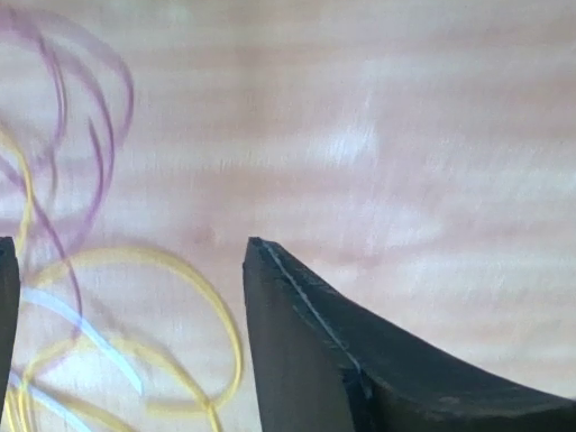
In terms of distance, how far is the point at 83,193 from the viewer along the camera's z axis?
0.918 feet

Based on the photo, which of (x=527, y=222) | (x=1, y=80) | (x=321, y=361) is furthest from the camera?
(x=527, y=222)

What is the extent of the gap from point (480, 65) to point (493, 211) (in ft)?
0.177

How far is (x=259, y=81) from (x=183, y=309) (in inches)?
3.80

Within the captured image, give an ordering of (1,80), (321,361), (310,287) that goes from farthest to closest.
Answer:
(1,80) → (310,287) → (321,361)

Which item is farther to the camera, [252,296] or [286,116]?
[286,116]

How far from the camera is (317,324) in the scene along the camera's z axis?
10.0 centimetres

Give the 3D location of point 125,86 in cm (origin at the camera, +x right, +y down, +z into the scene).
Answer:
(-6.2, -4.9, 26.9)

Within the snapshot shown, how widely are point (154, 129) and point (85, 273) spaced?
0.219 feet

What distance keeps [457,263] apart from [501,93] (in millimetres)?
65

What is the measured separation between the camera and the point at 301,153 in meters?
0.279

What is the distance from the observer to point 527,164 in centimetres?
28.4

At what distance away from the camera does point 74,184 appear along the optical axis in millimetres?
279

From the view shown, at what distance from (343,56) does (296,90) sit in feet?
0.066

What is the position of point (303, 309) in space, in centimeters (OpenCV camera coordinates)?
(0.2, 1.3, 10.6)

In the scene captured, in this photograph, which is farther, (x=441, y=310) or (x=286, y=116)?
(x=441, y=310)

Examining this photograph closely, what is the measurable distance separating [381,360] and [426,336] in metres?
0.218

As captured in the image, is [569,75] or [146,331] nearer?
[569,75]

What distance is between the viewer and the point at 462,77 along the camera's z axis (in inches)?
10.79

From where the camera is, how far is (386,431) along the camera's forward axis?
68 mm

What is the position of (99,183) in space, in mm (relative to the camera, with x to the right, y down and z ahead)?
(-75, -13, 279)

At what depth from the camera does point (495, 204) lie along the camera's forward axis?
287 mm

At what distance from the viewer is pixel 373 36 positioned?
269 millimetres
